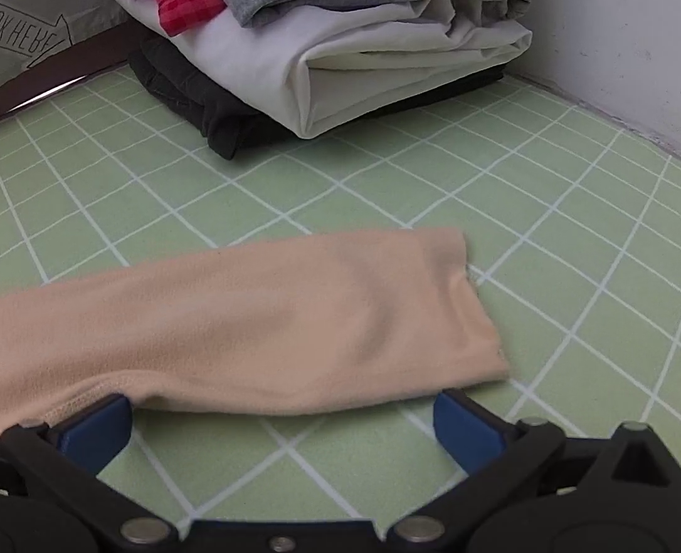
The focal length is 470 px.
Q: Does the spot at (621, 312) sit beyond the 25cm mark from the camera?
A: No
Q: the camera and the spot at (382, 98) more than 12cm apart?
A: Yes
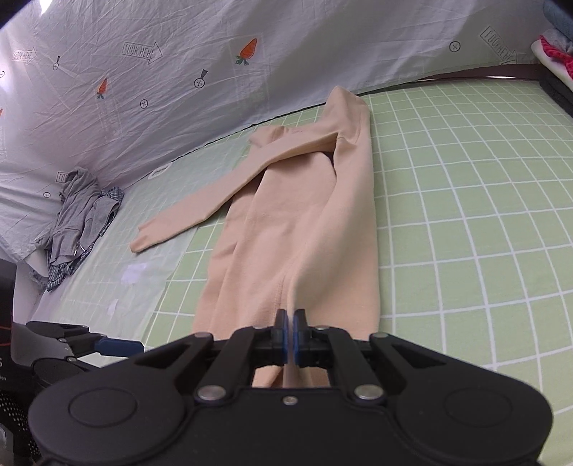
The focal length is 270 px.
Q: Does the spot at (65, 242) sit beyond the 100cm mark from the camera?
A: No
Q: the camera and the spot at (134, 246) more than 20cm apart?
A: Yes
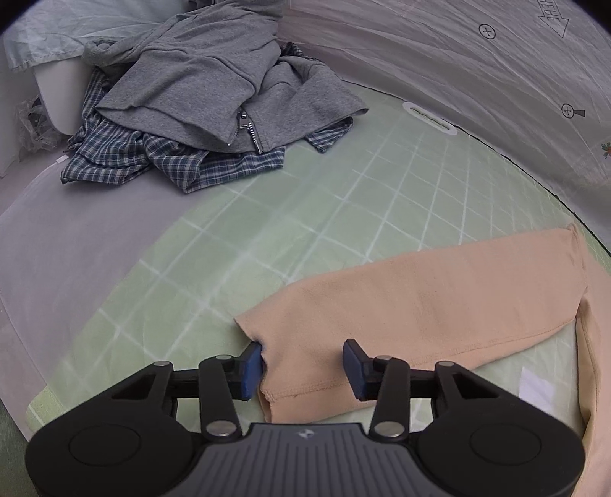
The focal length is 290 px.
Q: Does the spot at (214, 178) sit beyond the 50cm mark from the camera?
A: No
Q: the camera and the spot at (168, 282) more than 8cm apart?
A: Yes
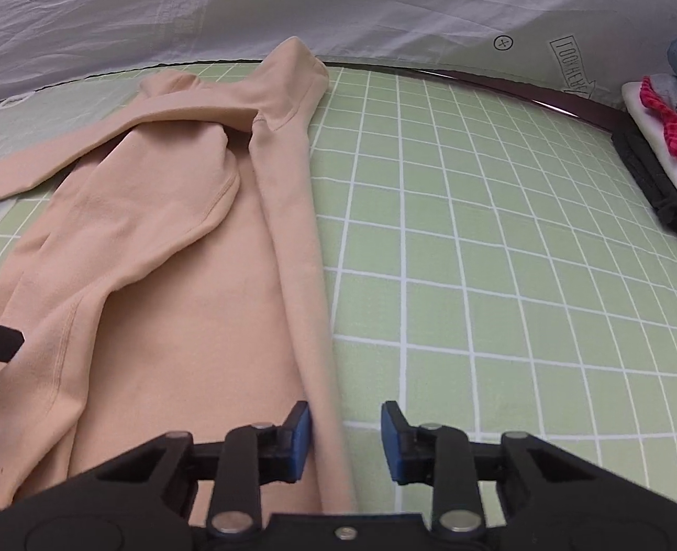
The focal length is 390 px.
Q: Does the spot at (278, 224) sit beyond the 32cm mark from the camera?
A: No
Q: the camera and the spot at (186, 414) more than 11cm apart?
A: Yes
